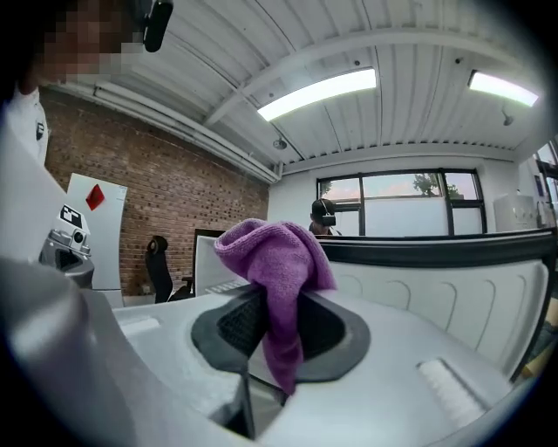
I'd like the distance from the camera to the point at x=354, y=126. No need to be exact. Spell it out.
One hundred fifty-three centimetres
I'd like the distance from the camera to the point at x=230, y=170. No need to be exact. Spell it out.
Two hundred seventeen centimetres
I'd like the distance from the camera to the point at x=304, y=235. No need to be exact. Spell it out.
Ten centimetres
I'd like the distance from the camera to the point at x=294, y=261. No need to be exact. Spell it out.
Eight centimetres
